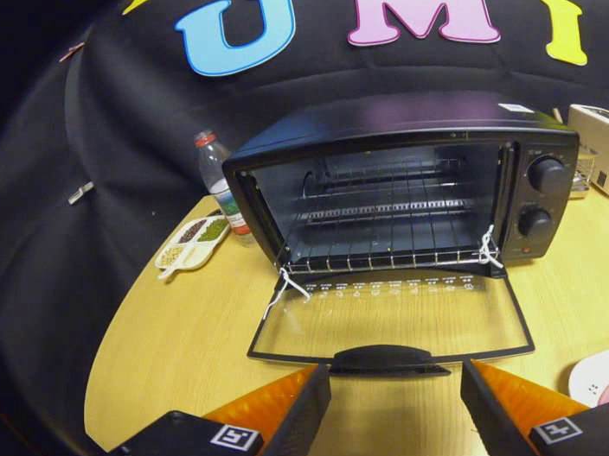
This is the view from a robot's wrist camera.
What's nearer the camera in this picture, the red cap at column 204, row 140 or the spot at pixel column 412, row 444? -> The spot at pixel column 412, row 444
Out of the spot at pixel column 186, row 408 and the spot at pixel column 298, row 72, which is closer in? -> The spot at pixel column 186, row 408
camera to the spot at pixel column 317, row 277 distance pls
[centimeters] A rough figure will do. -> 35cm
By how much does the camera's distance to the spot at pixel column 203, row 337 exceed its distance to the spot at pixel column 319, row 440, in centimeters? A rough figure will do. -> 16cm
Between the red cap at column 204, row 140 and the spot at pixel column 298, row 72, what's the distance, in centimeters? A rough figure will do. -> 35cm
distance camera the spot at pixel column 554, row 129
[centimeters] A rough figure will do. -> 16cm
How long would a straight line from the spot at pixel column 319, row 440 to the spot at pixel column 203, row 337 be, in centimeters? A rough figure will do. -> 22cm
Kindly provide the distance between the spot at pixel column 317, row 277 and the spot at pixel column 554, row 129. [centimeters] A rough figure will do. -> 32cm
